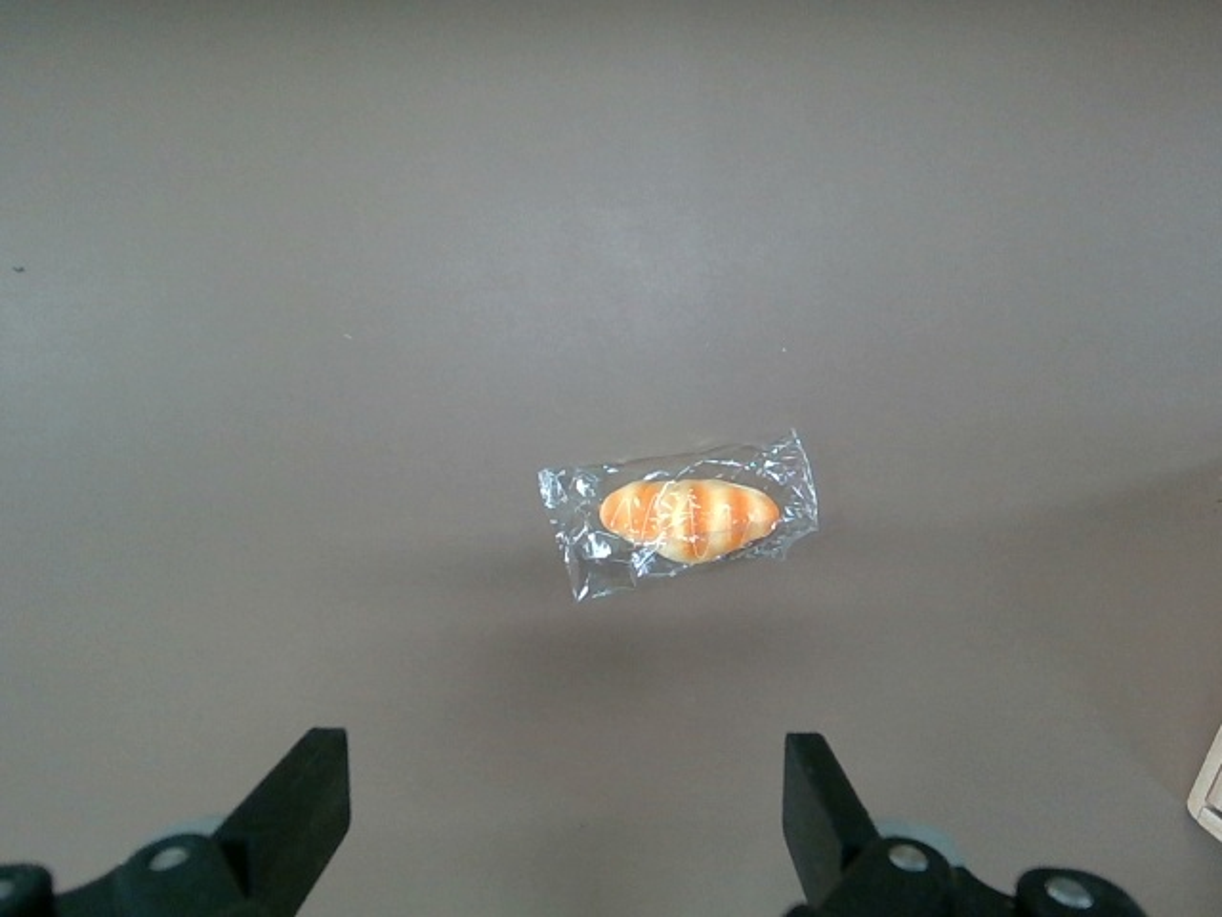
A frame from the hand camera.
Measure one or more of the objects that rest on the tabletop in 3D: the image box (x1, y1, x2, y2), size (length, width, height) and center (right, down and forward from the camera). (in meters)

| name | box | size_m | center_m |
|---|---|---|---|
| plastic-wrapped bread roll | [600, 480, 781, 564] | [0.128, 0.061, 0.023] | [0.058, 0.046, 0.554] |

